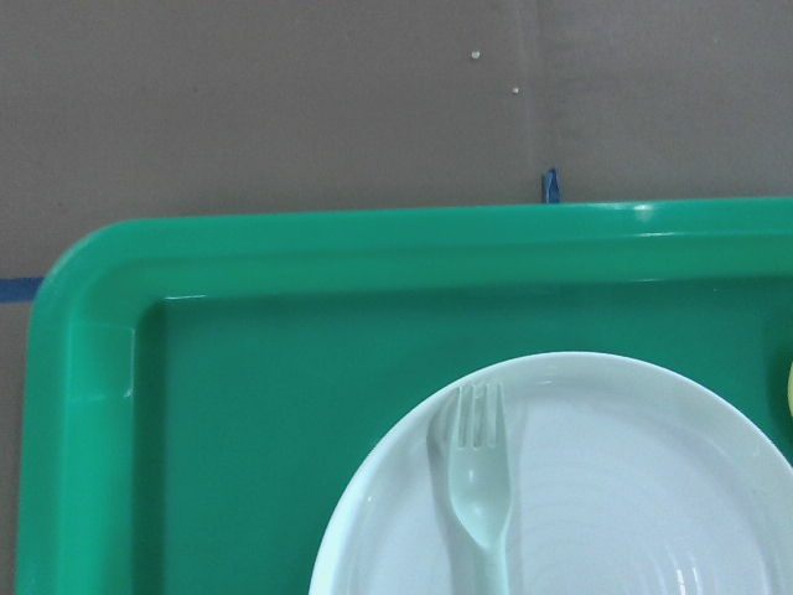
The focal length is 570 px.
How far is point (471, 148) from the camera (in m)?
0.242
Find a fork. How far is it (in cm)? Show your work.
Position in the image: (480, 484)
Edges: (449, 492), (511, 487)
Apparent size = sqrt((511 - 449)**2 + (492 - 487)**2) = 62 px
Actual size ~ 2.2 cm
Depth = focal length * actual size / apparent size = 570 * 2.2 / 62 = 20.2 cm
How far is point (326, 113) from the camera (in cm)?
24.1
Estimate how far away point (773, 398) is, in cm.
22.5
